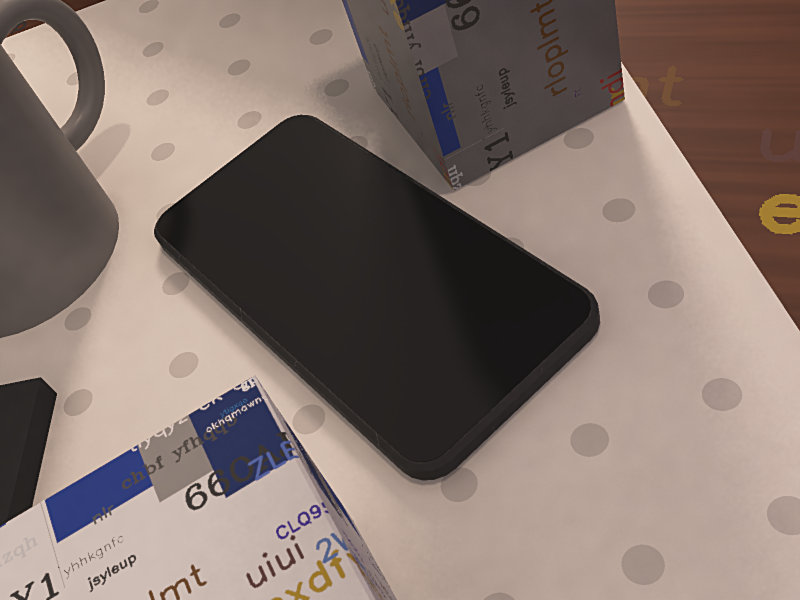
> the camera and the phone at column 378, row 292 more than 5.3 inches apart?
Yes
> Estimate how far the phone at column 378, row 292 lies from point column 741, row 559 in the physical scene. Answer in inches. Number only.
5.0
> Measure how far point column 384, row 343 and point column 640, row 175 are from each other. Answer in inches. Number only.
3.9
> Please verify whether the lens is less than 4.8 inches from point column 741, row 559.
No
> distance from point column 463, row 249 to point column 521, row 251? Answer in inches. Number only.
0.7
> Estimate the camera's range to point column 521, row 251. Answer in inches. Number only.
11.4
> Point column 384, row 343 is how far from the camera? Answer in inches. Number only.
11.1
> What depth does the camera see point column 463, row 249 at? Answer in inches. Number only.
11.7
